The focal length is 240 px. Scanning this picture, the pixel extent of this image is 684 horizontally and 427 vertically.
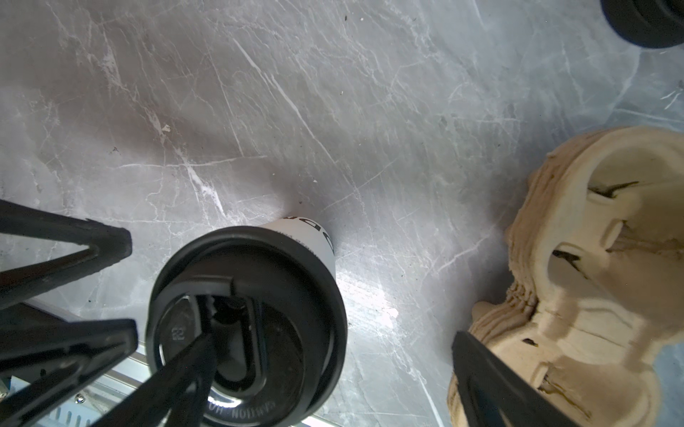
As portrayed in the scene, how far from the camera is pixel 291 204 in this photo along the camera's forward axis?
20.8 centimetres

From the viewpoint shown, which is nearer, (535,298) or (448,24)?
(535,298)

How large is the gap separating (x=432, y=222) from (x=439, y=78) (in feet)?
0.347

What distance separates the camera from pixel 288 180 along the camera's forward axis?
206 millimetres

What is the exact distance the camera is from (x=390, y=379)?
0.223 metres

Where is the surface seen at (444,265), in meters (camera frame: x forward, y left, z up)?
(0.205, -0.094, -0.045)

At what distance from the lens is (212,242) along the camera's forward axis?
0.102m

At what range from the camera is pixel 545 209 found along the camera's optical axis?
135 mm

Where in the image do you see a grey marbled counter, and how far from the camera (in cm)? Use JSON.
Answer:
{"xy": [332, 93], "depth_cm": 19.4}

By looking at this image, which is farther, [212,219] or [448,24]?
[212,219]

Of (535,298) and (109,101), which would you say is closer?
(535,298)

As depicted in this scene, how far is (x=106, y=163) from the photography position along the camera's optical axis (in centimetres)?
21.6

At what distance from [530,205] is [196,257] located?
0.614 feet

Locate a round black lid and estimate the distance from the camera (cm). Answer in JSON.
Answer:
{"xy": [288, 280], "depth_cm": 9.3}

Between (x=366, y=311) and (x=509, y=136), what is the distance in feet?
0.589

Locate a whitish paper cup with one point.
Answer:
[314,238]

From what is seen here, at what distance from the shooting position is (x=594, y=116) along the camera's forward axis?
182mm

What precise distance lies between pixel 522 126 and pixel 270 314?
0.715 feet

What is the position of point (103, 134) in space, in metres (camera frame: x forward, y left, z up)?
(0.213, 0.206, 0.061)

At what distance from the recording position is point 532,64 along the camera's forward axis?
180 millimetres
